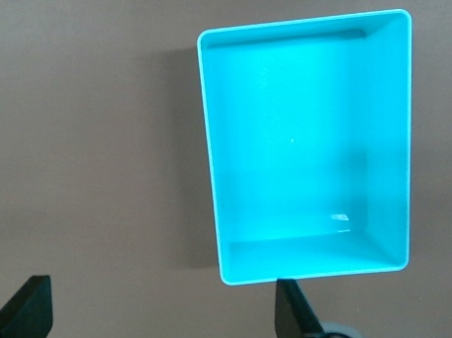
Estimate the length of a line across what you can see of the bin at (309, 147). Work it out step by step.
True size ≈ 26.1 cm
Opposite edges: (209, 157), (411, 138)
Size in pixels = √((411 − 209)² + (157 − 138)²) = 203 px
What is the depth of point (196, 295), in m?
0.609
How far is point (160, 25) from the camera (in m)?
0.529
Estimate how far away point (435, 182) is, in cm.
56.3
